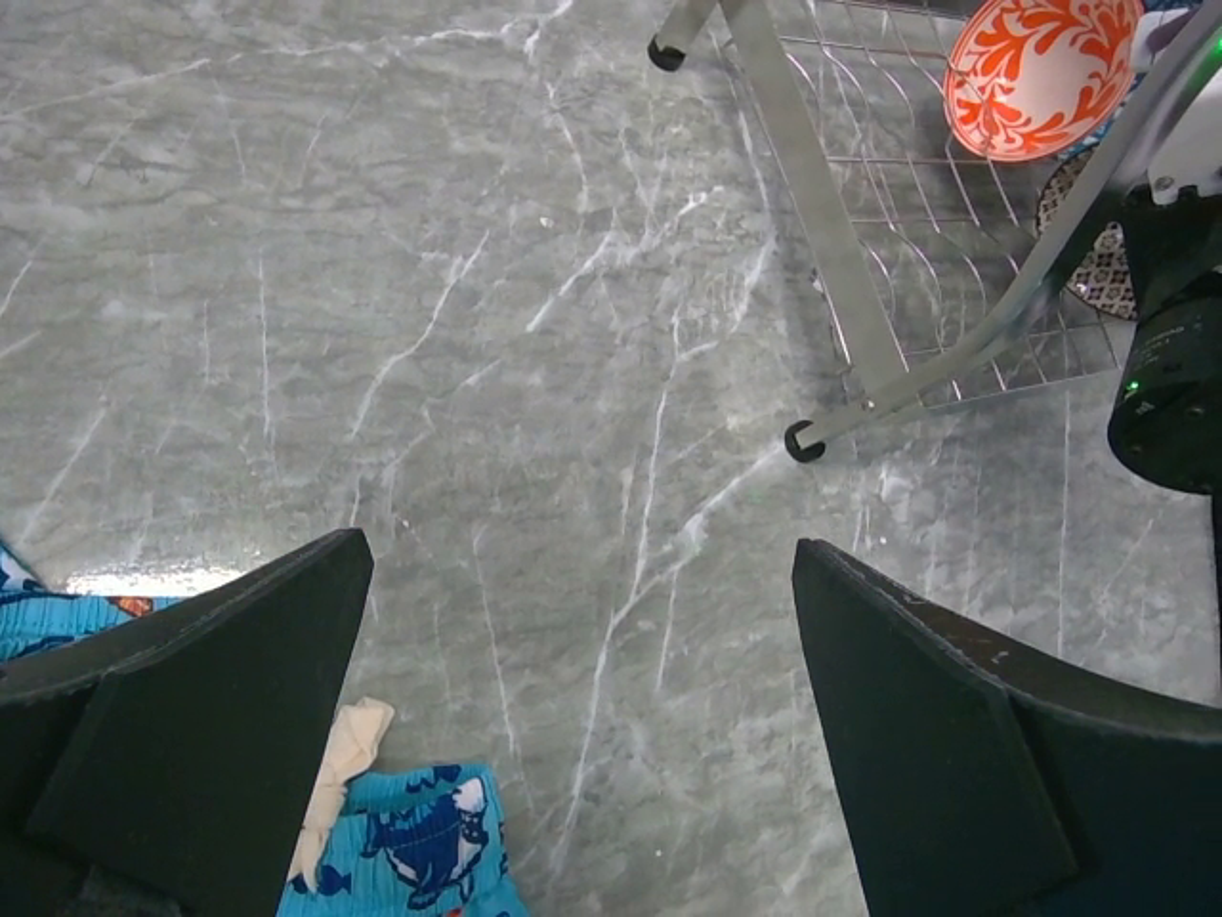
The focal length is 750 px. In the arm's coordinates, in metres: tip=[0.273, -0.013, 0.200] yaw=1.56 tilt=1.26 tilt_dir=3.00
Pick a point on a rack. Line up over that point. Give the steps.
Rack: at (940, 281)
Going straight down, the gripper lands at: (429, 647)
Gap right in the picture: about 0.317 m
Gap up in the picture: about 0.259 m
Picture right, in the arm's axes = (cos(yaw), sin(yaw)) = (cos(1.56), sin(1.56)) = (0.011, 1.000)
Picture up, in the arm's axes = (-sin(yaw), cos(yaw)) = (-1.000, 0.011)
Move = gap right * picture right + gap up * picture up = 0.317 * (0.011, 1.000) + 0.259 * (-1.000, 0.011) = (-0.256, 0.320) m
Target = tip + move = (0.273, -0.013) + (-0.256, 0.320) = (0.017, 0.307) m
Length of the move = sqrt((-0.256)^2 + 0.320^2) = 0.410 m
Lined up already (within 0.02 m)? 0.410 >= 0.02, so no
